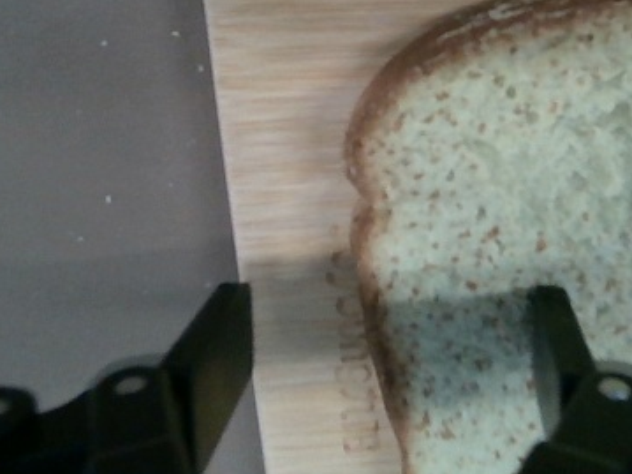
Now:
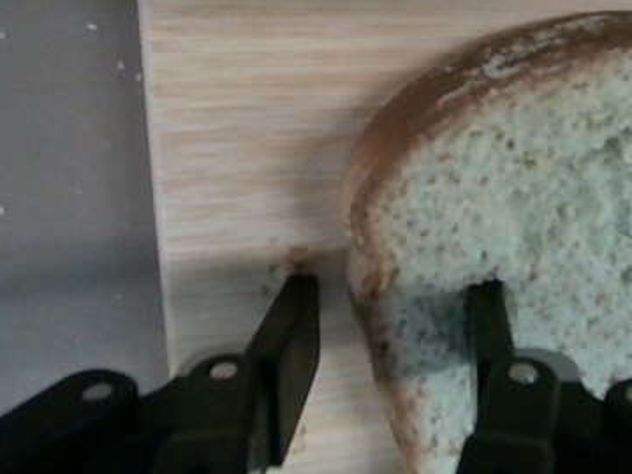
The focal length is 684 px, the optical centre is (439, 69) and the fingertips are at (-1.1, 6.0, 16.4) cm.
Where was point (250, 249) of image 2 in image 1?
[314, 235]
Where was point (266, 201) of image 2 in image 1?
[325, 189]
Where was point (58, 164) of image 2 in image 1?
[153, 158]
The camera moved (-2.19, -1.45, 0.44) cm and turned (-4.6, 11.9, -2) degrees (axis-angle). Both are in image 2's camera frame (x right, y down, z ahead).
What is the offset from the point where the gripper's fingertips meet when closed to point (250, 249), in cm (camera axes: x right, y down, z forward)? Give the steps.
In image 1: (314, 235)
Lens distortion: small
With the camera's turn undone = (314, 235) rotated by (4.6, -11.9, 2) degrees = (157, 179)
Shift in x = 157 - 250 = -93 px
Pixels from centre = 157 - 439 = -282 px
Depth = (focal length * move right - pixels from centre * move ahead) / shift = (684 * (-2.19) - (-282) * 0.44) / (-93) = (-1497.96 - (-124.08)) / (-93) = -1373.88 / (-93) = 14.8 cm
Right of the camera = (x - centre x) * depth / focal length = (250 - 439) * 14.8 / 684 = -4.1 cm
Down from the camera = (y - centre y) * depth / focal length = (249 - 69) * 14.8 / 684 = 3.9 cm
Offset = (right, down, depth) - fingertips = (-4.1, 3.9, 14.8) - (-1.1, 6.0, 16.4) = (-3.0, -2.1, -1.6) cm
Between the fingers? no
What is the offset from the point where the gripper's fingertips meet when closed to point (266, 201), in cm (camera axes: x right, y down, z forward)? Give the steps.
In image 1: (325, 189)
Lens distortion: small
With the camera's turn undone = (325, 189) rotated by (4.6, -11.9, 2) degrees = (170, 131)
Shift in x = 170 - 266 = -96 px
Pixels from centre = 170 - 439 = -269 px
Depth = (focal length * move right - pixels from centre * move ahead) / shift = (684 * (-2.19) - (-269) * 0.44) / (-96) = (-1497.96 - (-118.36)) / (-96) = -1379.6 / (-96) = 14.4 cm
Right of the camera = (x - centre x) * depth / focal length = (266 - 439) * 14.4 / 684 = -3.6 cm
Down from the camera = (y - centre y) * depth / focal length = (201 - 69) * 14.4 / 684 = 2.8 cm
Offset = (right, down, depth) - fingertips = (-3.6, 2.8, 14.4) - (-1.1, 6.0, 16.4) = (-2.5, -3.2, -2.0) cm
Between the fingers? no
